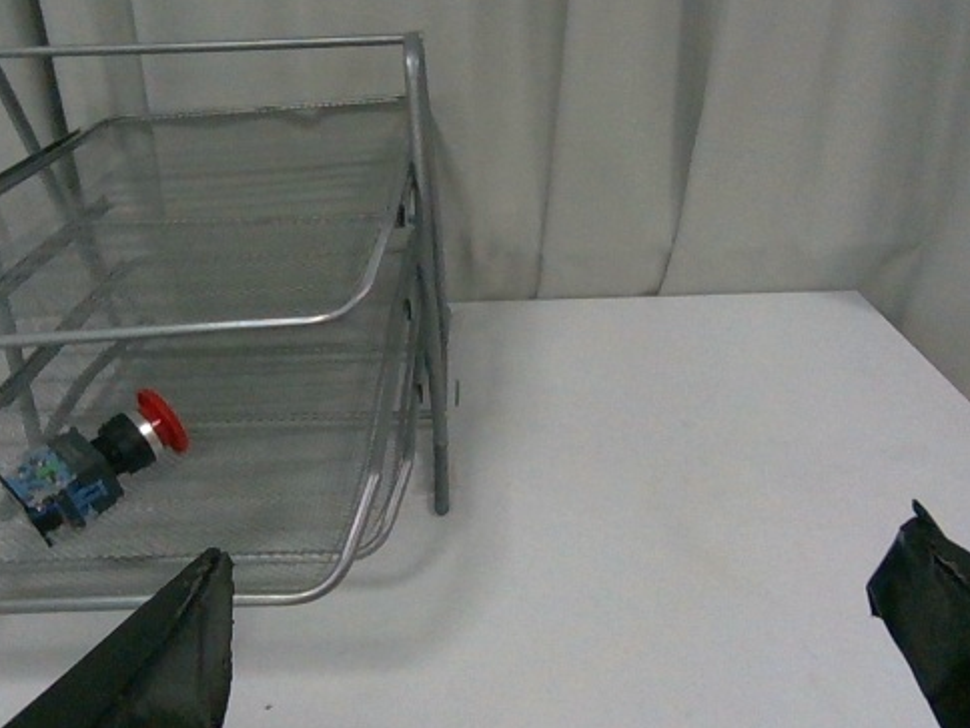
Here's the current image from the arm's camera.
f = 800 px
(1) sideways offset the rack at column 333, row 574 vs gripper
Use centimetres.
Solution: It comes to 6.0 centimetres to the left.
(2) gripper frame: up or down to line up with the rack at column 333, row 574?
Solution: Move down.
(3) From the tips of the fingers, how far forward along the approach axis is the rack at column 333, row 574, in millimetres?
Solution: I'd say 159 millimetres.
